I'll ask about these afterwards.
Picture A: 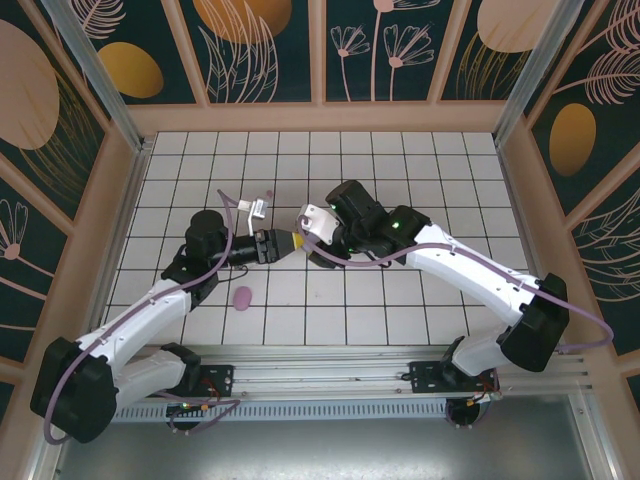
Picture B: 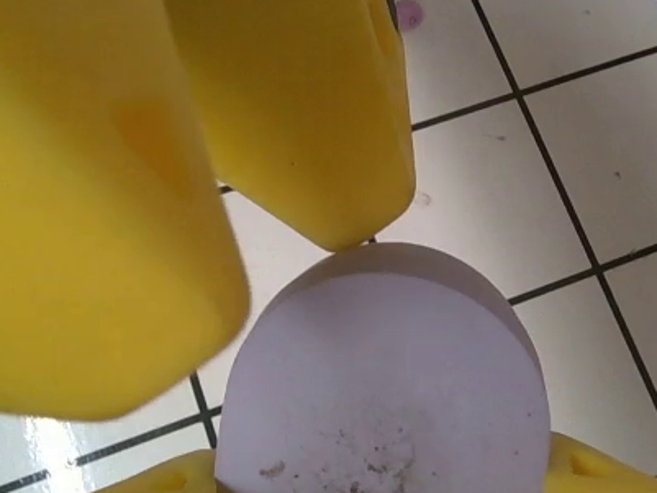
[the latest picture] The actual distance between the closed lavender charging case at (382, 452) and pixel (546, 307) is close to ten inches.
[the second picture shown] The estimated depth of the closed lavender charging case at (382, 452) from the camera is three inches.
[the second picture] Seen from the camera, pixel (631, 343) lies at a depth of twelve inches.
